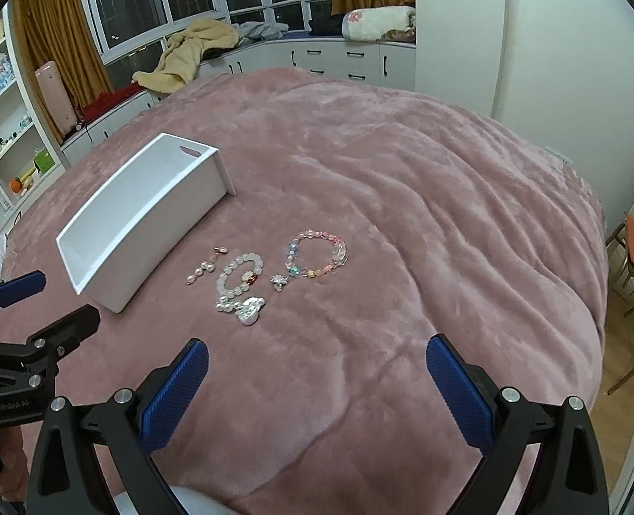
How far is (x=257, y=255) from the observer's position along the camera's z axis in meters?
0.35

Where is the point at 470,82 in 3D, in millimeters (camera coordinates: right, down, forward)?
(647, -744, 822)

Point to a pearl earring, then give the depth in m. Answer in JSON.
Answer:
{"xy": [205, 267], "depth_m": 0.353}

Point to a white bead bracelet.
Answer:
(237,276)

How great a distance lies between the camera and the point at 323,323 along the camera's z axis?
27.8cm

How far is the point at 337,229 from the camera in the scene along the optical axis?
356 mm

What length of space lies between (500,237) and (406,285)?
153 millimetres

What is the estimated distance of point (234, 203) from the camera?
1.401ft

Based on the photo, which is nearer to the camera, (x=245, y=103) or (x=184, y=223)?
(x=184, y=223)

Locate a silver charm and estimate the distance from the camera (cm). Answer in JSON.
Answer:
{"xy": [251, 311], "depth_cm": 29.9}

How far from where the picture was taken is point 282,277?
1.061 feet

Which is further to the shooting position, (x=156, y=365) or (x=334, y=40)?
(x=334, y=40)

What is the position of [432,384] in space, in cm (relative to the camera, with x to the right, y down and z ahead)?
(10.3, 11.3, 20.5)

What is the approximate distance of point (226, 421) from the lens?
0.732 feet

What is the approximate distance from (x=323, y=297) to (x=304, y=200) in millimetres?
170

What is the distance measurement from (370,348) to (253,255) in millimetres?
194

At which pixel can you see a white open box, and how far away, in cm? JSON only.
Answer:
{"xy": [143, 219], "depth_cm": 30.8}

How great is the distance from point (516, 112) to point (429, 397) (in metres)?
1.23

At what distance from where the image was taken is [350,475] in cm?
16.6

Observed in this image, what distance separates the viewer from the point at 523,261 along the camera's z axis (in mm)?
268

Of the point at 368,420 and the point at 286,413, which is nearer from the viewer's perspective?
the point at 368,420
